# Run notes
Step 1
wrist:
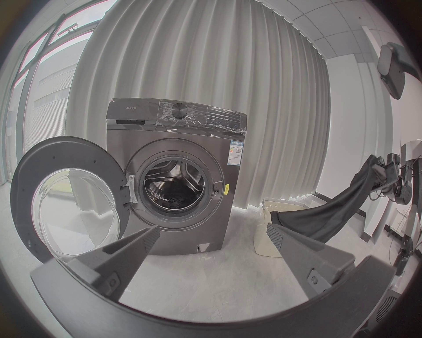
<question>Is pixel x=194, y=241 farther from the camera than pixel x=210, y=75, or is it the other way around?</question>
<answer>Pixel x=210, y=75.</answer>
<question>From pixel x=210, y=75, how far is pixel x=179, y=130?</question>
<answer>28.1 in.</answer>
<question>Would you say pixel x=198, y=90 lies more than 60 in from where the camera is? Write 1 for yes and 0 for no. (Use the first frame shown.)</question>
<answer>0</answer>
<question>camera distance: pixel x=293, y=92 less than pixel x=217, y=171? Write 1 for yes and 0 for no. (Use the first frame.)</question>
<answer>0</answer>
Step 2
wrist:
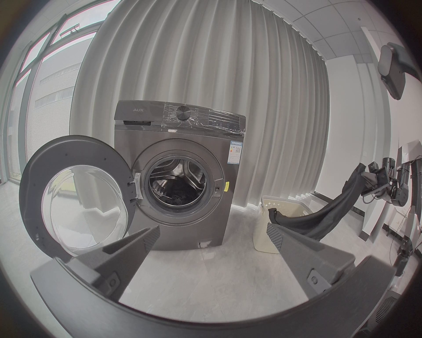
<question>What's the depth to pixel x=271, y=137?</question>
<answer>42.9 in.</answer>
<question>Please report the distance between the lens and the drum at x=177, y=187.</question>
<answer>30.6 in.</answer>
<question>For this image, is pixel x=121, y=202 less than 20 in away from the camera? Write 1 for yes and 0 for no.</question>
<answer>1</answer>
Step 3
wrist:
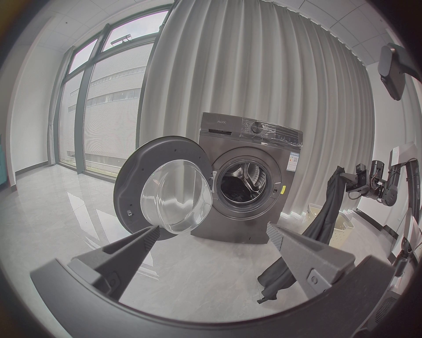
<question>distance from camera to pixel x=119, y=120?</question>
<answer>47.5 in.</answer>
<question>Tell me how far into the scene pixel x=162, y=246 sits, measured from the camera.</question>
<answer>24.7 in.</answer>
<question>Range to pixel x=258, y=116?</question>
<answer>36.2 in.</answer>
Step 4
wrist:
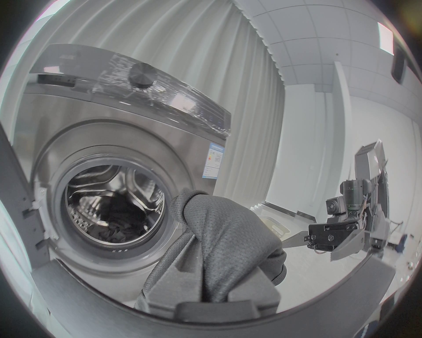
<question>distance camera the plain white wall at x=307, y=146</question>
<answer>73.4 in.</answer>
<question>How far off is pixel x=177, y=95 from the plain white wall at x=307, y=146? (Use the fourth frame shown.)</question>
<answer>103.6 in.</answer>
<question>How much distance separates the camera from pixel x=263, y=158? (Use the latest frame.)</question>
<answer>66.5 in.</answer>
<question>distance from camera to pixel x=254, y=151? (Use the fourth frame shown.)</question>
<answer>55.8 in.</answer>
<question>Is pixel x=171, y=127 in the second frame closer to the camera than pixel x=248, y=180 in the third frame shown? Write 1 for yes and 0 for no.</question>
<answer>1</answer>
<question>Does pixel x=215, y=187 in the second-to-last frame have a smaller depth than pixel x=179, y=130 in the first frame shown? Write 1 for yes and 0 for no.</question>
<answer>0</answer>
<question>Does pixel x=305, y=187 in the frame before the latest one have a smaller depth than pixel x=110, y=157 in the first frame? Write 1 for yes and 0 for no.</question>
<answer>0</answer>
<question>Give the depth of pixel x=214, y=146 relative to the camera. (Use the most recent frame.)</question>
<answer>13.6 in.</answer>
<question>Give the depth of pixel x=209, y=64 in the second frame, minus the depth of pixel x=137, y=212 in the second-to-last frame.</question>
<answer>16.3 in.</answer>
